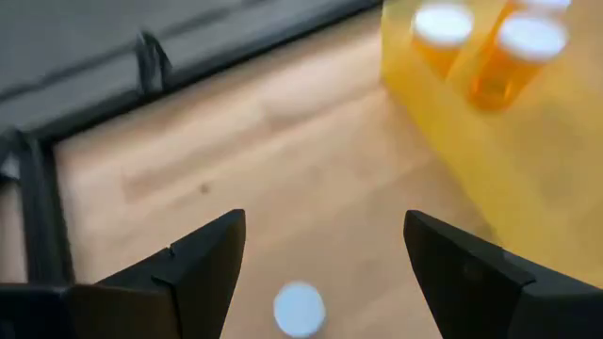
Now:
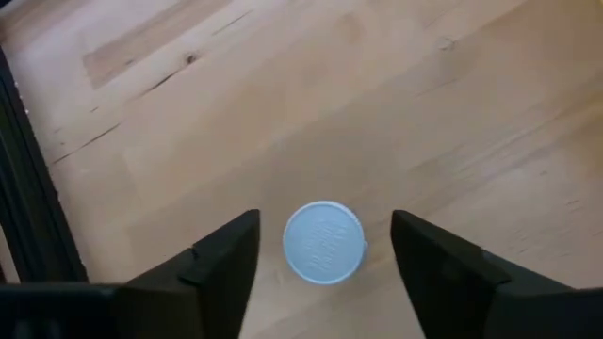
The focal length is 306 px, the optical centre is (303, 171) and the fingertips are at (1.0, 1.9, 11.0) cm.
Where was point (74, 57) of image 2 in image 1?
[115, 185]
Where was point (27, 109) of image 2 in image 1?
[67, 217]
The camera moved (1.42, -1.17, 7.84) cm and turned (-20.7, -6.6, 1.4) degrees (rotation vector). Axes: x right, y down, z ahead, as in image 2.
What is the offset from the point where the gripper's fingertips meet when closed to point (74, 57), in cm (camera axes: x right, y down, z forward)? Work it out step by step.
In image 1: (115, 185)
Lens distortion: small
With the camera's turn undone = (115, 185) rotated by (20.7, 6.6, -1.4) degrees = (153, 78)
Parallax in x = 153 − 74 = 79 px
Pixels from centre = 153 − 303 = -150 px
Depth = (focal length × move right − pixels from centre × move ahead) ÷ parallax = (306 × 1.42 − (-150) × 7.84) ÷ 79 = (434.52 − (-1176)) ÷ 79 = 1610.52 ÷ 79 = 20.4 cm
Right of the camera ≈ -15.5 cm
Down from the camera ≈ -7.7 cm
Offset = (right, down, depth) − fingertips = (-15.5, -7.7, 20.4) − (1.0, 1.9, 11.0) = (-16.5, -9.6, 9.4) cm
Between the fingers? no
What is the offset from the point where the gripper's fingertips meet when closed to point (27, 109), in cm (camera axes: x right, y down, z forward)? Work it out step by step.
In image 1: (67, 217)
Lens distortion: small
With the camera's turn undone = (67, 217) rotated by (20.7, 6.6, -1.4) degrees = (117, 111)
Parallax in x = 117 − 27 = 90 px
Pixels from centre = 117 − 303 = -186 px
Depth = (focal length × move right − pixels from centre × move ahead) ÷ parallax = (306 × 1.42 − (-186) × 7.84) ÷ 90 = (434.52 − (-1458.24)) ÷ 90 = 1892.76 ÷ 90 = 21.0 cm
Right of the camera ≈ -19.2 cm
Down from the camera ≈ -4.3 cm
Offset = (right, down, depth) − fingertips = (-19.2, -4.3, 21.0) − (1.0, 1.9, 11.0) = (-20.2, -6.2, 10.0) cm
Between the fingers? no
